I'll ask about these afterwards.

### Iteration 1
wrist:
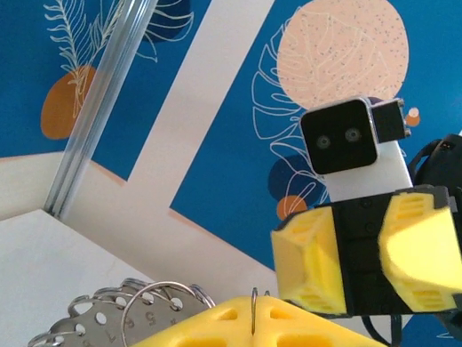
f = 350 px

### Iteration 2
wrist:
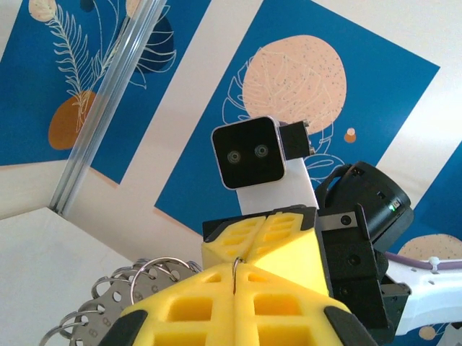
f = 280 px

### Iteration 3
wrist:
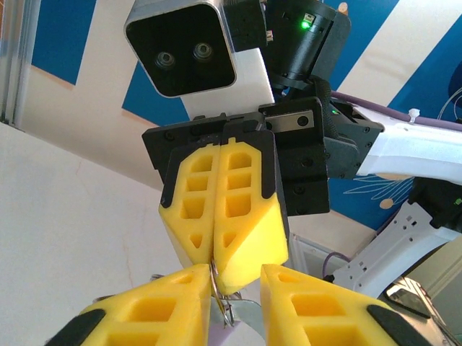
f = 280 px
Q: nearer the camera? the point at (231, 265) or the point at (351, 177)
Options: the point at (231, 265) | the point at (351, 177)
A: the point at (231, 265)
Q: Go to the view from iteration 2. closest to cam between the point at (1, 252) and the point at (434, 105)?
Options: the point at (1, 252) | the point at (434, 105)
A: the point at (1, 252)
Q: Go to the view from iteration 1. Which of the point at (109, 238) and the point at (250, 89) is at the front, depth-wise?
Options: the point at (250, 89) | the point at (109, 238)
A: the point at (250, 89)
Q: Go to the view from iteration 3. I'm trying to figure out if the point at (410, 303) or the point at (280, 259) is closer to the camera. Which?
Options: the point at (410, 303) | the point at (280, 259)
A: the point at (280, 259)
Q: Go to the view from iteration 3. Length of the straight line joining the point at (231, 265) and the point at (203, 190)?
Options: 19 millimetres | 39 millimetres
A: 39 millimetres
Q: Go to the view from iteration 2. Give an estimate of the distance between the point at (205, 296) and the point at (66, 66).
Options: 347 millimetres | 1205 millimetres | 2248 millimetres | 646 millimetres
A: 646 millimetres
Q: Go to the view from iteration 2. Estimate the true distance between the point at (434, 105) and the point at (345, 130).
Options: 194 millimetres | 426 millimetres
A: 194 millimetres
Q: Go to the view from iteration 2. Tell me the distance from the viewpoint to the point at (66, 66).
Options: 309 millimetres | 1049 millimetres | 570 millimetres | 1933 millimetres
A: 570 millimetres
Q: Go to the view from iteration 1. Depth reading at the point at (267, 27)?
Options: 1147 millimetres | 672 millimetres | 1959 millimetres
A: 672 millimetres
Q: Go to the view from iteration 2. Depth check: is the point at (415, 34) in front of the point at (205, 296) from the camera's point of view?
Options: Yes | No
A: No
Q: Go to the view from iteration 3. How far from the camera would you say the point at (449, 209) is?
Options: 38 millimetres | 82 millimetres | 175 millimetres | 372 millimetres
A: 372 millimetres
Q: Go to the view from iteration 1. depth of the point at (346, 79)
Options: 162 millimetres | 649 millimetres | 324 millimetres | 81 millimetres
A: 649 millimetres
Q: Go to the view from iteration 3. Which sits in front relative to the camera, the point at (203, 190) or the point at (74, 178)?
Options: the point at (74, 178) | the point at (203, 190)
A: the point at (203, 190)
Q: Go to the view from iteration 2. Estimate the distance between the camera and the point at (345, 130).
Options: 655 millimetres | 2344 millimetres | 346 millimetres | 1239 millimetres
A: 655 millimetres
